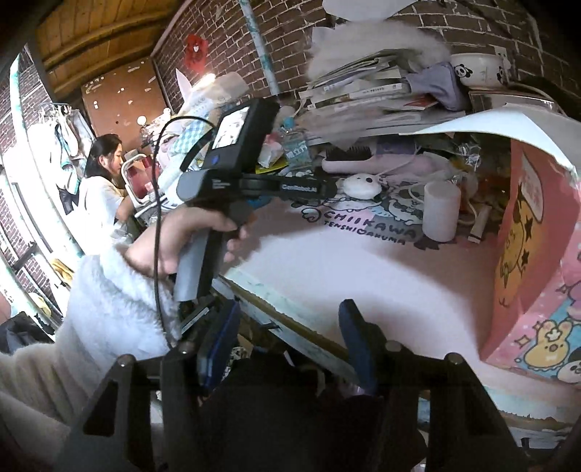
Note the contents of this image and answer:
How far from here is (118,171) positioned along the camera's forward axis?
836 mm

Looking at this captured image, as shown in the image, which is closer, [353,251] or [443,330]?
[443,330]

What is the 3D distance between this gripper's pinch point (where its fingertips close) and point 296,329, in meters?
0.07

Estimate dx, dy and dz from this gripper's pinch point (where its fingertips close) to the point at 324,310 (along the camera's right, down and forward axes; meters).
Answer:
(0.028, 0.018, 0.052)

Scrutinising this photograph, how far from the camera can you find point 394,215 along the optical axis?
246 millimetres

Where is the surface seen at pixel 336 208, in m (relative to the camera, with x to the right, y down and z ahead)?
(0.063, -0.051, 0.295)

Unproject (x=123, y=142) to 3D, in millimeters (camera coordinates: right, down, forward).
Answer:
(-1206, -750, 1147)

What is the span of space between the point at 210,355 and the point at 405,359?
0.07m

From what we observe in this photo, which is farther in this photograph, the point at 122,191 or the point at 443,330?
the point at 122,191

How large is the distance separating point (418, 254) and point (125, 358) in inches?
9.12

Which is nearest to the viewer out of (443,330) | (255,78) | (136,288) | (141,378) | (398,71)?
(141,378)

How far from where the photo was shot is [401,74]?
11.80 inches

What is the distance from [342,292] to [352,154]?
0.26 meters

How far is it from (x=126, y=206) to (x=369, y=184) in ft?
3.00

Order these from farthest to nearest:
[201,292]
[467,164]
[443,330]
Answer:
[467,164] → [201,292] → [443,330]

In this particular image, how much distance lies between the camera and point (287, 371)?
0.991 feet

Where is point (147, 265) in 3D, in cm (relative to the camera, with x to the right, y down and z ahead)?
(-13.8, 1.9, 18.4)

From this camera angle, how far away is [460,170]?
25.2cm

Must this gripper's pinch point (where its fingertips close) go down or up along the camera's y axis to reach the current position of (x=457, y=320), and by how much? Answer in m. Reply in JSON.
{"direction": "down", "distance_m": 0.021}

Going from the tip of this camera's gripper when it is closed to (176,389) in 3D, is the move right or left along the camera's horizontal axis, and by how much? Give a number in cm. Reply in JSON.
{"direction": "left", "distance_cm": 3.6}

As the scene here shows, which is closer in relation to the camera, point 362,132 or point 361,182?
point 361,182

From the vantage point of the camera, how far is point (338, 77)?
343mm

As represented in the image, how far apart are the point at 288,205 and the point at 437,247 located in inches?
8.80

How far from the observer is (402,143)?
1.084 ft

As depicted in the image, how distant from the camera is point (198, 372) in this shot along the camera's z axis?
0.07 meters

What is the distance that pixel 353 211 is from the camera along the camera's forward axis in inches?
10.93

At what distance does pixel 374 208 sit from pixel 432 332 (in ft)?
0.58
